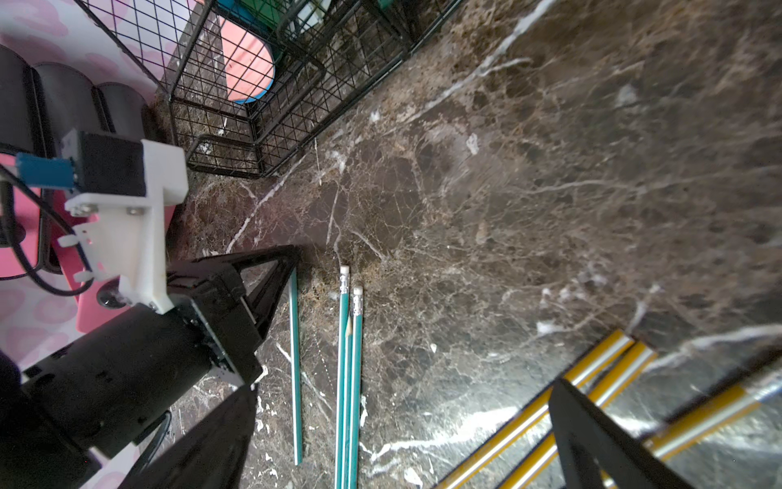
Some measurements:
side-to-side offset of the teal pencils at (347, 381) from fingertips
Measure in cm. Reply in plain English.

Best guess: 3.7 centimetres to the left.

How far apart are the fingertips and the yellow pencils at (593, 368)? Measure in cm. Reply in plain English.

Around 9.9 centimetres, I'd say.

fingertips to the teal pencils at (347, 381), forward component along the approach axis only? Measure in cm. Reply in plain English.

The teal pencils at (347, 381): 8.6 centimetres.

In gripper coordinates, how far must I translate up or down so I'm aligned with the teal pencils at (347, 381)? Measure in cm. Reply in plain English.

Move the gripper 9.7 centimetres down.

